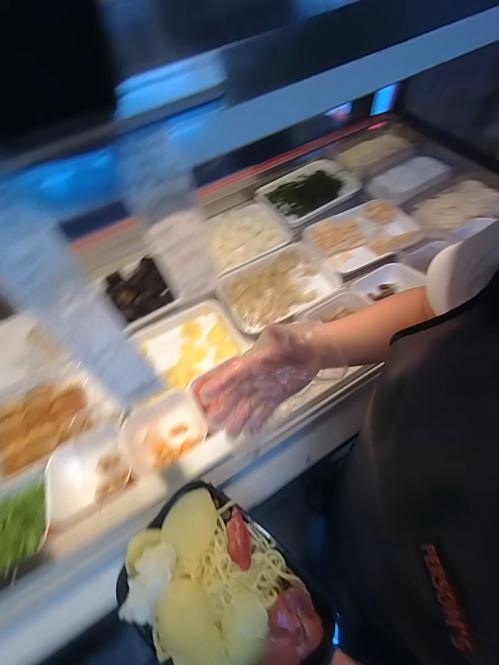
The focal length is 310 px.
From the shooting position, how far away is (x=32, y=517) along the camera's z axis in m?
0.571

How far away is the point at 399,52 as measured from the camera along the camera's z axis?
11.96 inches

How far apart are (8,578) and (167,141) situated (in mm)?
594

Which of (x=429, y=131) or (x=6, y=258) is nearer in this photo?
(x=6, y=258)

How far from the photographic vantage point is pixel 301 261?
2.846 ft

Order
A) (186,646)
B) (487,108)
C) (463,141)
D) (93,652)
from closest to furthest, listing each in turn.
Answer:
(186,646) < (93,652) < (487,108) < (463,141)

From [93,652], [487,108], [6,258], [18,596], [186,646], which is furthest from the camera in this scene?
[487,108]

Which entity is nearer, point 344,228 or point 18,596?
point 18,596

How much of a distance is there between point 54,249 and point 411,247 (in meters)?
0.826

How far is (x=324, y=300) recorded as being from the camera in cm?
73.7

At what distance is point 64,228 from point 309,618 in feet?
1.351

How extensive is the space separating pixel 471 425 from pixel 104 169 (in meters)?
0.349

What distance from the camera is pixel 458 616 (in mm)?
212

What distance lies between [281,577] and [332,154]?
3.780ft

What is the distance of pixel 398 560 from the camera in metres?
0.267

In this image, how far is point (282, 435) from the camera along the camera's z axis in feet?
1.578

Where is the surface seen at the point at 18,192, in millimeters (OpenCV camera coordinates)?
(-164, -99, 221)

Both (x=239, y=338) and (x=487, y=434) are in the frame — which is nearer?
(x=487, y=434)

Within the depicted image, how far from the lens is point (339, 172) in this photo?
1.018 metres

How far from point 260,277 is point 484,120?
113.4cm

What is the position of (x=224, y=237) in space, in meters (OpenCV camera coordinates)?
(-0.072, -0.270, 0.888)

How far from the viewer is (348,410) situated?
493mm

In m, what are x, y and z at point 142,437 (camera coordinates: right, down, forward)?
(-0.209, 0.206, 0.612)
